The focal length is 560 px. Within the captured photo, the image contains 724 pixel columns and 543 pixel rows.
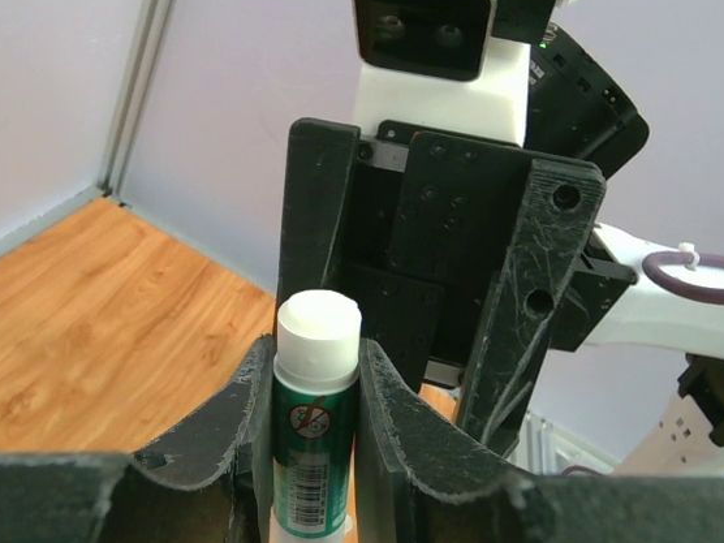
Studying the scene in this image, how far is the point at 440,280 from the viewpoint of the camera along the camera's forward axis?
198 millimetres

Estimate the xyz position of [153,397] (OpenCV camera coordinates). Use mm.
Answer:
(-233, 141, 609)

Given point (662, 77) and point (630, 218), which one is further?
point (630, 218)

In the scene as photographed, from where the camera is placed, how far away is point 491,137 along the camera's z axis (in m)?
0.190

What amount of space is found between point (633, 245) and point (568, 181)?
0.204 metres

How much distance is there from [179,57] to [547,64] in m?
0.666

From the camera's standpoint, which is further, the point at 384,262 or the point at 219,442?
the point at 384,262

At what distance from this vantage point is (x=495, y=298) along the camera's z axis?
17.1cm

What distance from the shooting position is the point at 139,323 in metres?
0.678

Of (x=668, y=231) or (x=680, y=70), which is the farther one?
(x=668, y=231)

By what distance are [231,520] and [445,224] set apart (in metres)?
0.140

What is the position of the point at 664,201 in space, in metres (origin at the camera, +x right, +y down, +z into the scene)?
(0.381, -0.089, 0.737)

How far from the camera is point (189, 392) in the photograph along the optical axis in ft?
2.092

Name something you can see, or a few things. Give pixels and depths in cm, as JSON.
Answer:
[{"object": "upright green glue stick", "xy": [318, 434], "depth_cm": 11.9}]

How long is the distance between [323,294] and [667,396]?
90.1cm

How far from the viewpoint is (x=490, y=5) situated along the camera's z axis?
160mm

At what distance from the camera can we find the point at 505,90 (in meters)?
0.185

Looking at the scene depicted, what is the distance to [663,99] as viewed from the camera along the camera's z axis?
0.681 meters
